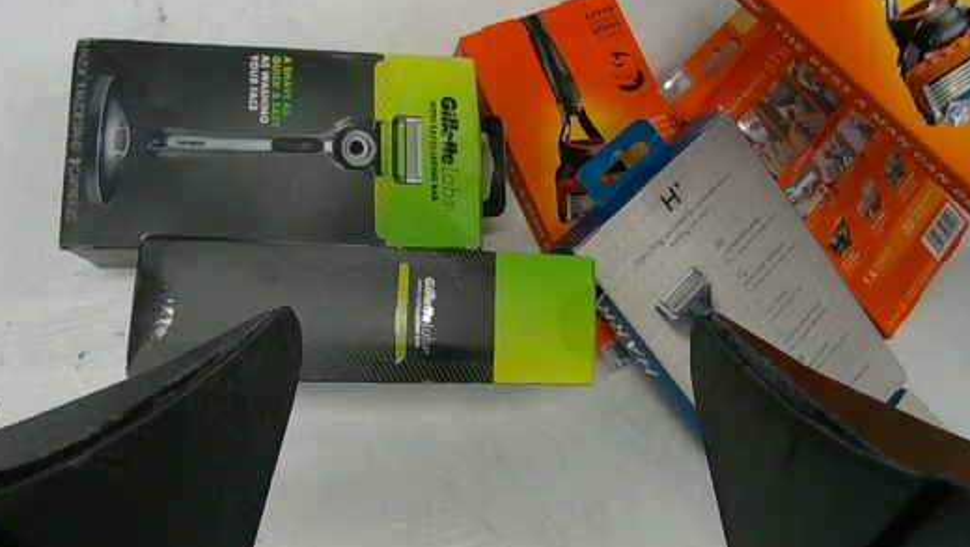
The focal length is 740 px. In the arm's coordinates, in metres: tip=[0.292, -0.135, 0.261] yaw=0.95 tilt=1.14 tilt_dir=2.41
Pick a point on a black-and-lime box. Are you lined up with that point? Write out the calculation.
Black-and-lime box: at (387, 314)
Spot straight below the gripper: (423, 369)
Error right in the image ≈ -0.015 m
Error up in the image ≈ 0.021 m
Image right, in the arm's axes = (cos(yaw), sin(yaw)) = (cos(0.95), sin(0.95)) = (0.582, 0.813)
Image up, in the arm's axes = (-sin(yaw), cos(yaw)) = (-0.813, 0.582)
Move = error right × image right + error up × image up = -0.015 × (0.582, 0.813) + 0.021 × (-0.813, 0.582) = (-0.026, 0.000) m
Goal = tip + move = (0.292, -0.135) + (-0.026, 0.000) = (0.266, -0.135) m
Distance to move = √((-0.026)² + 0.000²) = 0.026 m
Lined up (within 0.02 m)? 0.026 ≥ 0.02, so no
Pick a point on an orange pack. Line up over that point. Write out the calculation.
Orange pack: at (946, 8)
Spot straight below the gripper: (423, 369)
Error right in the image ≈ 0.192 m
Error up in the image ≈ 0.142 m
Image right, in the arm's axes = (cos(yaw), sin(yaw)) = (cos(0.95), sin(0.95)) = (0.582, 0.813)
Image up, in the arm's axes = (-sin(yaw), cos(yaw)) = (-0.813, 0.582)
Move = error right × image right + error up × image up = 0.192 × (0.582, 0.813) + 0.142 × (-0.813, 0.582) = (-0.004, 0.239) m
Goal = tip + move = (0.292, -0.135) + (-0.004, 0.239) = (0.288, 0.104) m
Distance to move = √((-0.004)² + 0.239²) = 0.239 m
Already lined up (within 0.02 m)? 0.239 ≥ 0.02, so no
